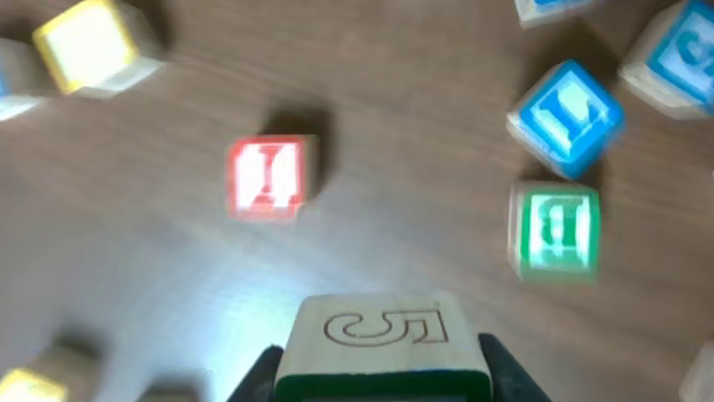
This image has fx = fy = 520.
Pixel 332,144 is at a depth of 9.6 inches.
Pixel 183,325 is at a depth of 10.5 inches.
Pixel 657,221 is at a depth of 9.0 inches.
